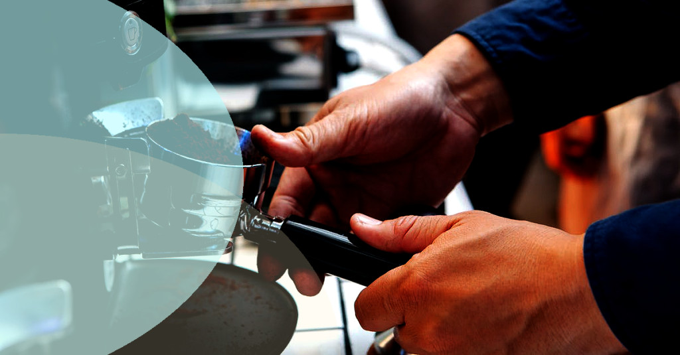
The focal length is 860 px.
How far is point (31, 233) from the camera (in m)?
0.509
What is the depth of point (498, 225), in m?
0.565
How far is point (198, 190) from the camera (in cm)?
51.8
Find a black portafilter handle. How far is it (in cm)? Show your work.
Location: (333, 247)
Endpoints: (248, 228), (406, 261)
Apparent span = sqrt((406 - 248)^2 + (261 - 228)^2) = 161 px
Physical span: about 10.9 cm
Distance = focal length * physical span / apparent span = 860 * 10.9 / 161 = 58.2 cm
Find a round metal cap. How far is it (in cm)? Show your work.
Location: (131, 32)
Endpoints: (131, 10), (131, 54)
Apparent span = 54 - 10 = 44 px
Physical span: about 2.5 cm
Distance = focal length * physical span / apparent span = 860 * 2.5 / 44 = 48.9 cm
